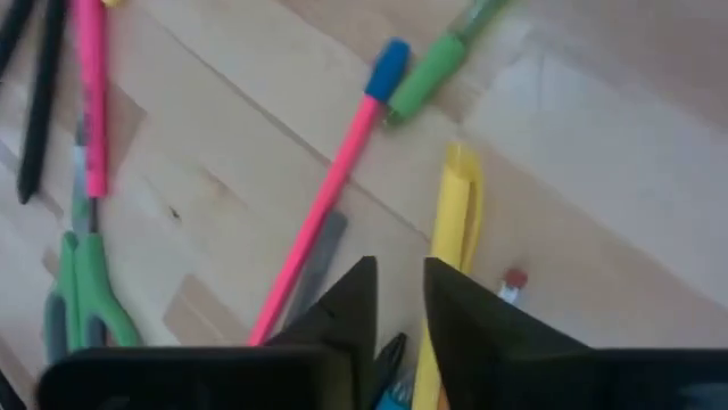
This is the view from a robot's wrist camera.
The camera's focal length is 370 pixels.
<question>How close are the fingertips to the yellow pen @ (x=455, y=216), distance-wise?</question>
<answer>It's 43 millimeters.</answer>
